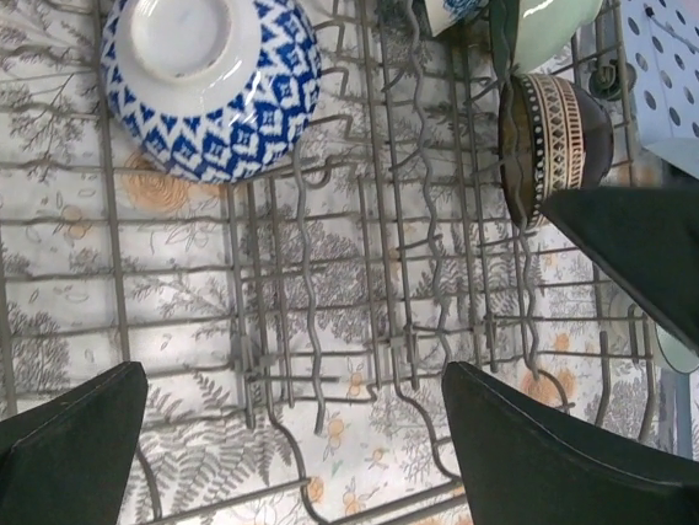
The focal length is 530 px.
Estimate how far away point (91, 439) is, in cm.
10.9
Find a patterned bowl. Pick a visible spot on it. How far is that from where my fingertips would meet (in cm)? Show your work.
Where the fingertips would meet: pixel (297, 367), depth: about 14.9 cm
Patterned bowl: pixel (209, 64), depth: about 22.8 cm
Ahead = object depth - fingertip depth = 22.8 - 14.9 = 7.9 cm
Right of the fingertips: about -3.9 cm
Down from the fingertips: about -12.1 cm
Total distance = sqrt(ahead^2 + right^2 + down^2) = sqrt(7.9^2 + (-3.9)^2 + (-12.1)^2) = 15.0 cm
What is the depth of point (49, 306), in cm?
27.6
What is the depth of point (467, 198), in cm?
43.0
